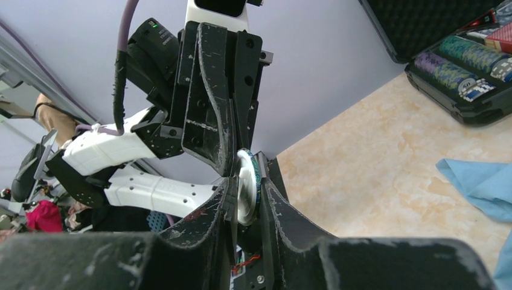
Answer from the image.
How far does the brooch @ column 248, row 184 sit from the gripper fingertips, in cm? 1.3 cm
